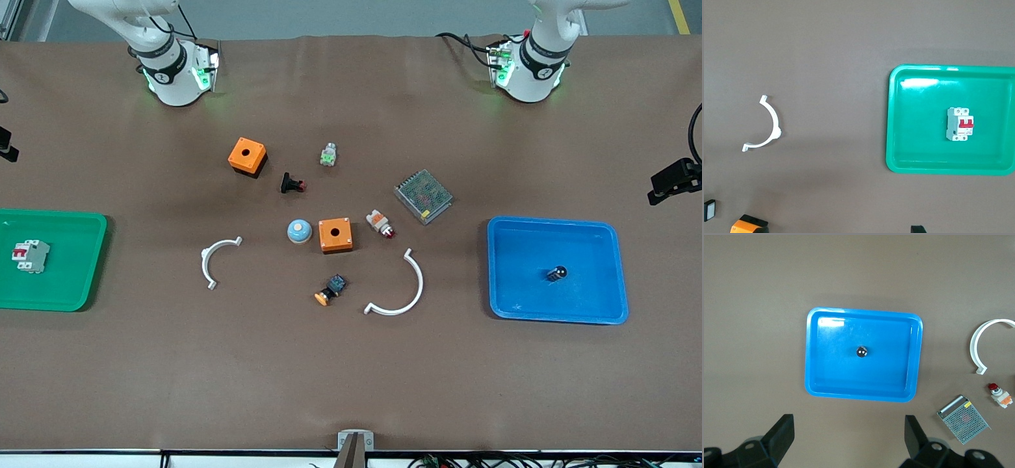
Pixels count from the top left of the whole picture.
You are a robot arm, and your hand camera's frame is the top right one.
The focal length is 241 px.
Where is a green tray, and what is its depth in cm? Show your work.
Position in the image: (898, 161)
Edge pixels: (955, 174), (959, 65)
Span in the image = sqrt((959 - 955)^2 + (174 - 65)^2) = 109 px
Actual span ≈ 26.4 cm
Distance = focal length * actual span / span in the image = 241 * 26.4 / 109 = 58.4 cm
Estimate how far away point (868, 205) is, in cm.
64.2
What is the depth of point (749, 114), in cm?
60.1
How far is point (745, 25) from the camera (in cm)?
56.4
